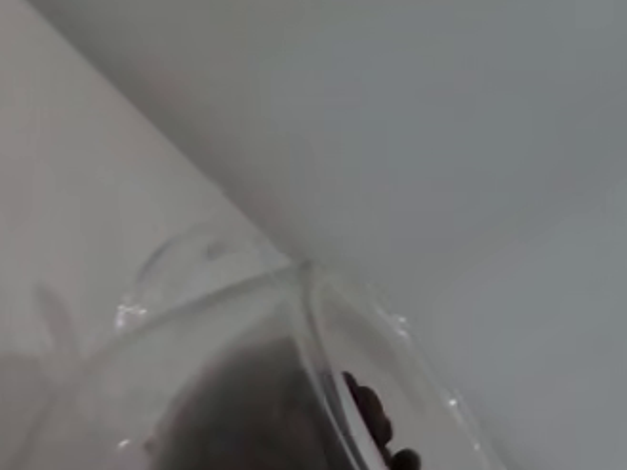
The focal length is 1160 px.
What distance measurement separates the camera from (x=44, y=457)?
240 millimetres

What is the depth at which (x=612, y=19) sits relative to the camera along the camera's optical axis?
482 mm

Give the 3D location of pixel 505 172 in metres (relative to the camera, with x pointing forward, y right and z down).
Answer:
(0.522, 0.086, -0.028)

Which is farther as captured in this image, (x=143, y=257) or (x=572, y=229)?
(x=572, y=229)

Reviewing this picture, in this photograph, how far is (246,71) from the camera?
0.456m

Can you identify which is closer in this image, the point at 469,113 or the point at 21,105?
the point at 21,105

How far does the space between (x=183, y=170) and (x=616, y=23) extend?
0.189 m

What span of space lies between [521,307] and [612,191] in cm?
7.7

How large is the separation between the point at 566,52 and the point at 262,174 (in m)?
0.136

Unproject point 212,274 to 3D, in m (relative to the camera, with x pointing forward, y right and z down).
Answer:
(0.401, -0.035, 0.014)

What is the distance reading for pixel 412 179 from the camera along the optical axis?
1.681 ft

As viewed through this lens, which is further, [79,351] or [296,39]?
[296,39]

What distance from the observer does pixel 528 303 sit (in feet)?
1.911

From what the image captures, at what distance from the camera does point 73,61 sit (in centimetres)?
40.6

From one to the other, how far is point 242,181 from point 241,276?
0.237 feet

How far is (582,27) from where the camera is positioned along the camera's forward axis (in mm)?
481

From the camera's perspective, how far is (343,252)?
0.530 m

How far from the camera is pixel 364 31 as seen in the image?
457mm

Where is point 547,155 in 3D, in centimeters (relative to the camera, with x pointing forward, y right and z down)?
(52.2, 10.5, -3.6)

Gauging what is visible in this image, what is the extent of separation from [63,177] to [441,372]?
310 millimetres

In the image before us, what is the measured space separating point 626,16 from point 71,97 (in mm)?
234
